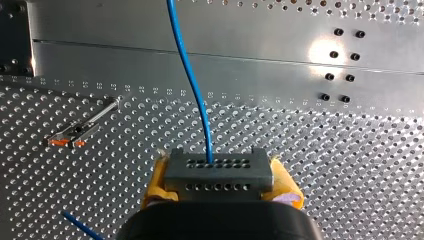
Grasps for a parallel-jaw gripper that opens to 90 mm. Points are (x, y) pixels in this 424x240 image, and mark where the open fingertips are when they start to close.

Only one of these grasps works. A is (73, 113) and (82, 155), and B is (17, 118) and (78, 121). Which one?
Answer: A

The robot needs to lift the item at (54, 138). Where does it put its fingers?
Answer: [[43, 132], [104, 136]]

